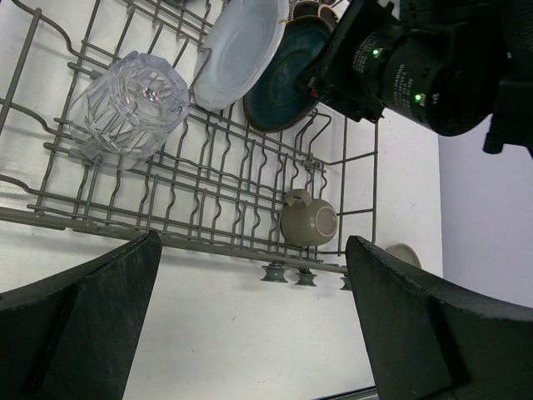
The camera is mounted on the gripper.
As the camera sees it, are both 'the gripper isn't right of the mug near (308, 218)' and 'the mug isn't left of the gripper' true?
Yes
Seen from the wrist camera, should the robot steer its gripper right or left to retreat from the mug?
Left
